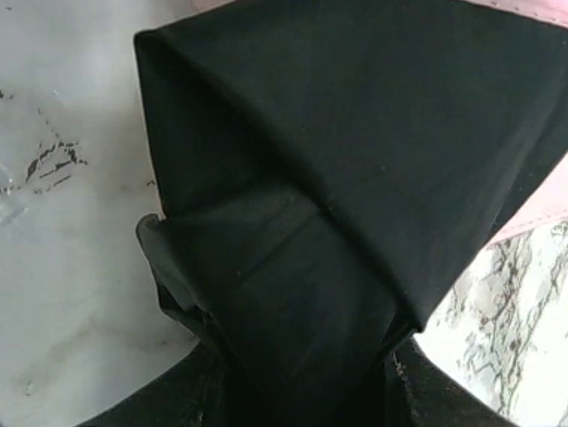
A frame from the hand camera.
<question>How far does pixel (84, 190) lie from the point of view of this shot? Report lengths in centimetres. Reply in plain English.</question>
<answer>In camera coordinates, pixel (84, 190) has a depth of 14.0cm.</answer>
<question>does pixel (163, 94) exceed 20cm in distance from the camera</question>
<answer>no</answer>
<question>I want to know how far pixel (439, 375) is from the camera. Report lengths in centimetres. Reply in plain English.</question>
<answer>From the lens, pixel (439, 375) is about 9.6cm away.</answer>
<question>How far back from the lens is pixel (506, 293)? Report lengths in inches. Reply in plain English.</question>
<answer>Pixel (506, 293) is at a depth of 7.2in.</answer>
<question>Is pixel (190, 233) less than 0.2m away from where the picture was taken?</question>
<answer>yes</answer>
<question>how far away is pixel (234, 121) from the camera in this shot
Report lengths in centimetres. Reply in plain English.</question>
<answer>Measured from the camera, pixel (234, 121) is 7.9cm away.</answer>
